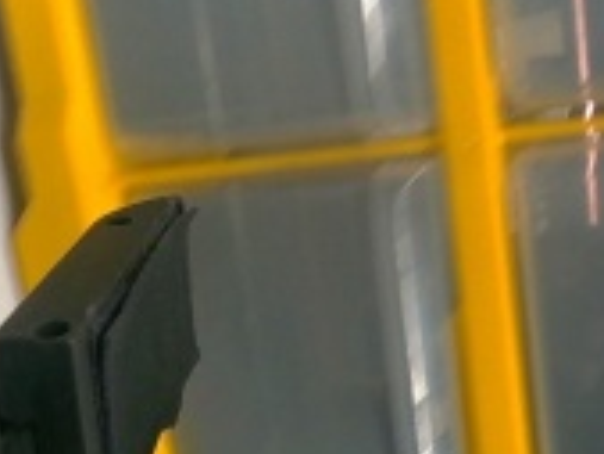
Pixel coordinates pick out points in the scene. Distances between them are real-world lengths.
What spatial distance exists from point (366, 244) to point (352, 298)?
1.4 cm

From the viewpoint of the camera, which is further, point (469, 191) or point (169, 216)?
point (469, 191)

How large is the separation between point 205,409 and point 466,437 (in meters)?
0.07

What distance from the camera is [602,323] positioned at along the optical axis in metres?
0.17

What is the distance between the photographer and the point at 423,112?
0.17 metres

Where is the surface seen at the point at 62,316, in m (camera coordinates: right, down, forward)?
(-0.023, 0.009, 0.076)

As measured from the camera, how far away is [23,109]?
0.19 metres

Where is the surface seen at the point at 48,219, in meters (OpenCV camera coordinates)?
(-0.060, -0.002, 0.190)

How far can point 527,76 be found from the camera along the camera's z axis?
16.4 centimetres

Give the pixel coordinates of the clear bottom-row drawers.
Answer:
[352,395]

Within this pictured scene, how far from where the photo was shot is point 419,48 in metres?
0.16

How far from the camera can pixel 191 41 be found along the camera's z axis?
180mm

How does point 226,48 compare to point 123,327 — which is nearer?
point 123,327

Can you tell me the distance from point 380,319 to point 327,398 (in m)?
0.03

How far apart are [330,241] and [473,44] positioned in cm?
5.4

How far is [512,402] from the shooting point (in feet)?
0.56

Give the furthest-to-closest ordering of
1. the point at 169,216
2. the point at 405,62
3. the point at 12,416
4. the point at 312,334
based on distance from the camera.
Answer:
the point at 312,334 → the point at 405,62 → the point at 169,216 → the point at 12,416

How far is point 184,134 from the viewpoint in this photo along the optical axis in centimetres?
18.5
